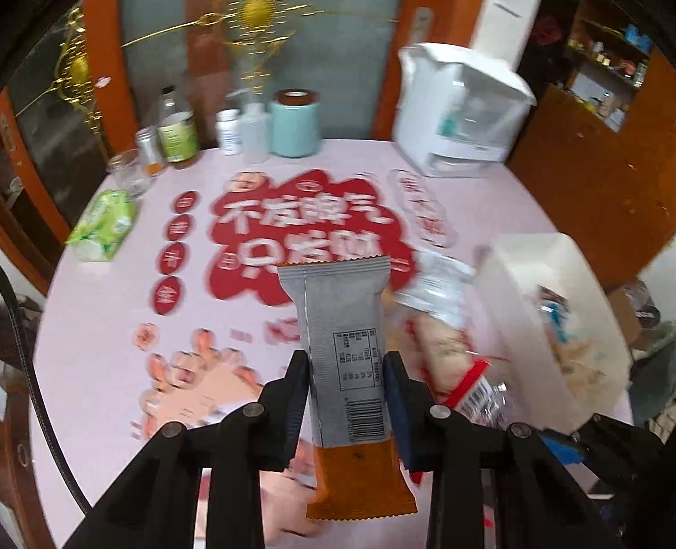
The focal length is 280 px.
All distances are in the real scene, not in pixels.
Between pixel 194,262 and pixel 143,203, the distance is 23.0 centimetres.
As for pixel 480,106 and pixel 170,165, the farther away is pixel 170,165.
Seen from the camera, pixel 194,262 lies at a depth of 37.8 centimetres.
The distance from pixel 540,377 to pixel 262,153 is 63.2 centimetres.
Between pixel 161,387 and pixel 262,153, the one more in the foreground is pixel 161,387.
